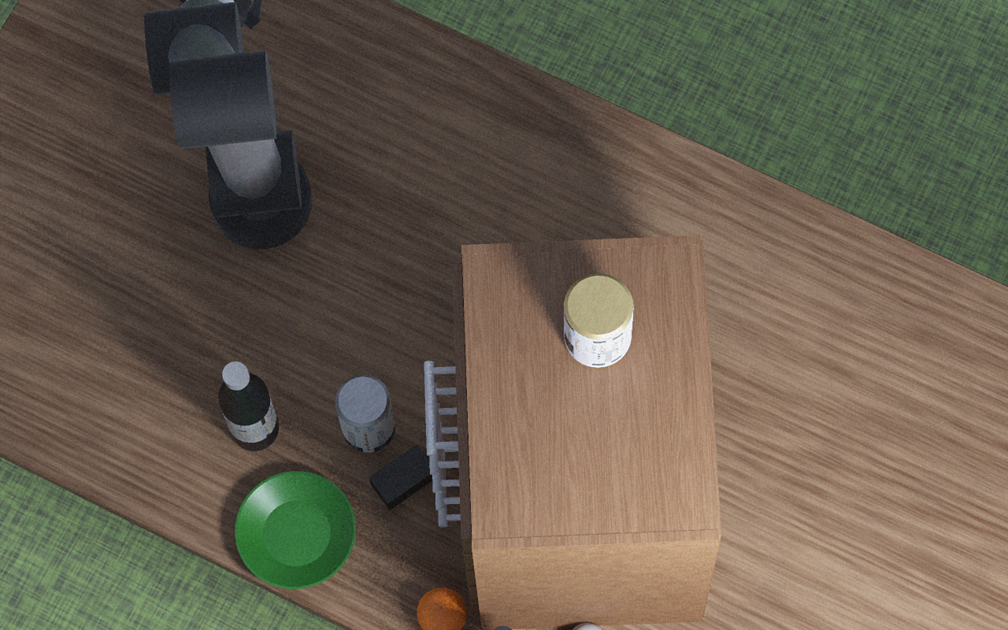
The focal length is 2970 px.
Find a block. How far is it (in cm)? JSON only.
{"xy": [402, 477], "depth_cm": 361.3}
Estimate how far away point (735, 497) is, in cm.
363.2
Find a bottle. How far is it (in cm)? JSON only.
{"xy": [247, 408], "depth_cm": 351.3}
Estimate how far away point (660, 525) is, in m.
3.192
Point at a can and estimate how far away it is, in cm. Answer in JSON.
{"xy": [365, 413], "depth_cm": 354.7}
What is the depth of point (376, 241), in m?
3.743
